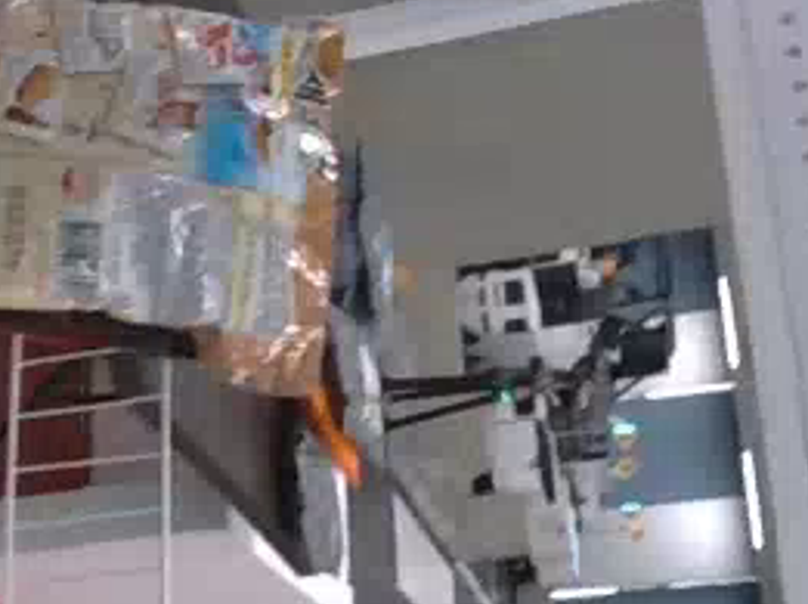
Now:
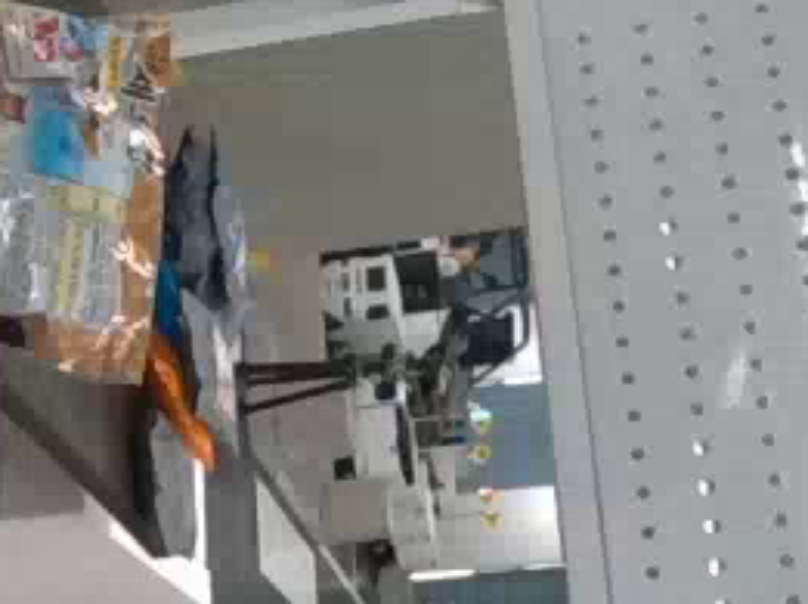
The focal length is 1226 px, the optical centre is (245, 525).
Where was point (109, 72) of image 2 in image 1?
[282, 76]
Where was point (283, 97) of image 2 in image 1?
[427, 108]
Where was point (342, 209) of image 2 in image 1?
[483, 221]
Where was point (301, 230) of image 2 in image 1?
[445, 243]
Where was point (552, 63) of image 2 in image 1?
[755, 47]
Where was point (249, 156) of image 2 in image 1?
[392, 169]
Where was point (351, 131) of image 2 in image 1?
[497, 140]
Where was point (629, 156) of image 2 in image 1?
out of view
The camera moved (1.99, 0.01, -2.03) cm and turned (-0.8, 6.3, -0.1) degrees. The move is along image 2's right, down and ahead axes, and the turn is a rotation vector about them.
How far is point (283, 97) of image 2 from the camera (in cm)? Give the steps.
Match in image 1: (427, 108)
Lens distortion: small
With the camera's turn undone = (427, 108) rotated by (0.8, -6.3, 0.1) degrees = (292, 93)
Disparity in x = 292 − 283 = 9 px, too small to triangulate
Estimated depth ≈ 212.9 cm
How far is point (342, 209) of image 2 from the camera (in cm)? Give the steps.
Match in image 1: (483, 221)
Lens distortion: small
With the camera's turn undone = (483, 221) rotated by (0.8, -6.3, 0.1) degrees = (347, 208)
Disparity in x = 347 − 342 = 5 px, too small to triangulate
Estimated depth ≈ 248.1 cm
